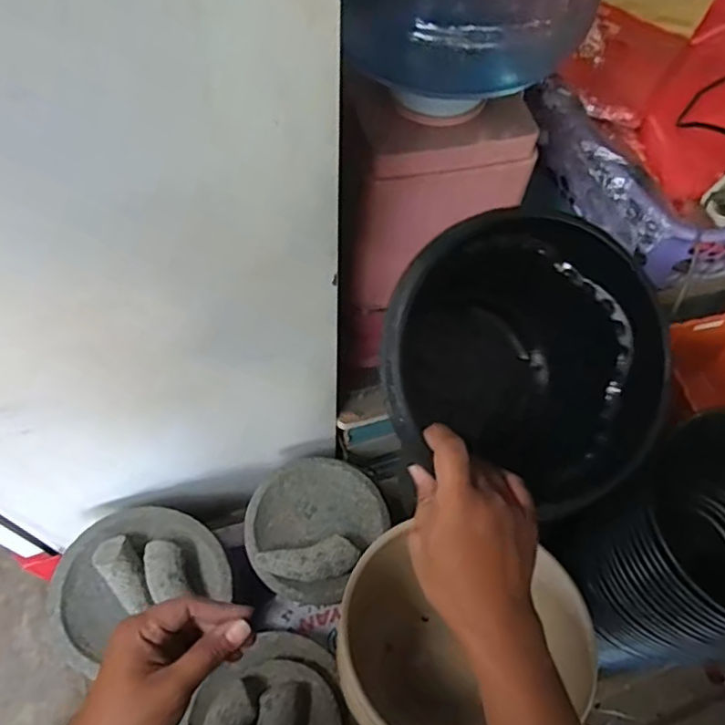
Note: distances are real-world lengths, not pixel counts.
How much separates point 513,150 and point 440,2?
17.4cm

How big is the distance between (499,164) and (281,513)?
0.55 meters

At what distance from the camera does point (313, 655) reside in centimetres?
80.5

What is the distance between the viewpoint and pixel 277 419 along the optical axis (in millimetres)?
843

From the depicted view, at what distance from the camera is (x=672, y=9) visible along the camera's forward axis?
2.602 ft

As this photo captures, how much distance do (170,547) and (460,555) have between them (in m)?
0.53

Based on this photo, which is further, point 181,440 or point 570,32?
point 181,440

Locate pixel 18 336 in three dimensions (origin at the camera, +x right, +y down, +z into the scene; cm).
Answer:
(-31.5, -2.1, 54.2)

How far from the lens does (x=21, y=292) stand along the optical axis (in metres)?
0.51

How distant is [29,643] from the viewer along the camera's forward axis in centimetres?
122.0

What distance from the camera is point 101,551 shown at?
2.584 ft

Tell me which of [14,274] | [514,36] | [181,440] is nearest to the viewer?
[14,274]

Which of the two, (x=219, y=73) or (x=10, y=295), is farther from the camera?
(x=10, y=295)

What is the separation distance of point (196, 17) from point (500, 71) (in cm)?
30.1

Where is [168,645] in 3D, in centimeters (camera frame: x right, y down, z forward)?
(-13.5, 19.7, 39.2)

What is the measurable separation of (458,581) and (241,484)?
0.63 m

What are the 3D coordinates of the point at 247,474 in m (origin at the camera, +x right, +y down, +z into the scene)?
(-0.184, 0.184, 0.932)

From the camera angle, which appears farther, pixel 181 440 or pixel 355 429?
pixel 355 429

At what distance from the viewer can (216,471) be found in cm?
89.8

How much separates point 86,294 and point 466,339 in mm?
365

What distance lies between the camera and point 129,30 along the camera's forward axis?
0.37m

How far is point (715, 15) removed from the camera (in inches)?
31.22

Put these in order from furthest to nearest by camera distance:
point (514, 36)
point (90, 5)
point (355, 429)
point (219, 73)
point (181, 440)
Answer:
point (355, 429) > point (181, 440) > point (514, 36) > point (219, 73) > point (90, 5)
